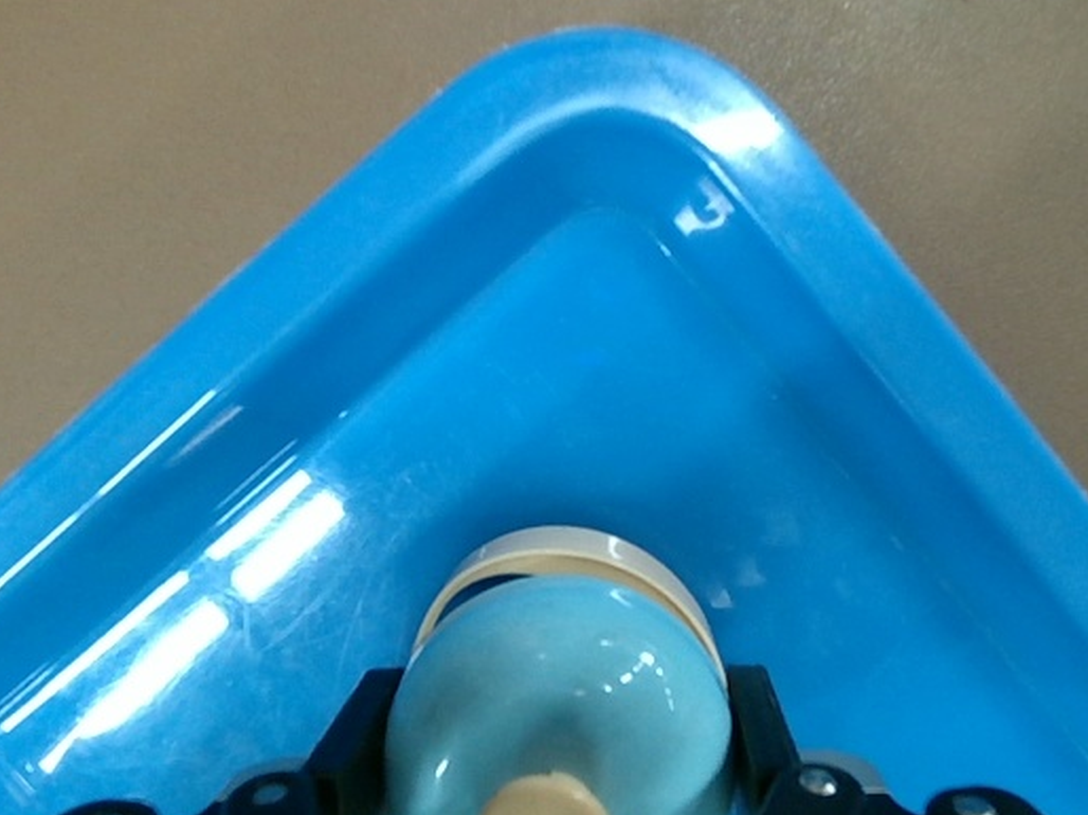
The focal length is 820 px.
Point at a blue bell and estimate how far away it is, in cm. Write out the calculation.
Position in the image: (574, 678)
Edge pixels: (390, 716), (731, 716)
Apparent span = 731 - 390 = 341 px
True span ≈ 5.5 cm
Distance = focal length × true span / apparent span = 820 × 5.5 / 341 = 13.2 cm
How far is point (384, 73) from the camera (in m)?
0.157
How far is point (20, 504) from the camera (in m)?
0.130
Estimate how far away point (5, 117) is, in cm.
15.7
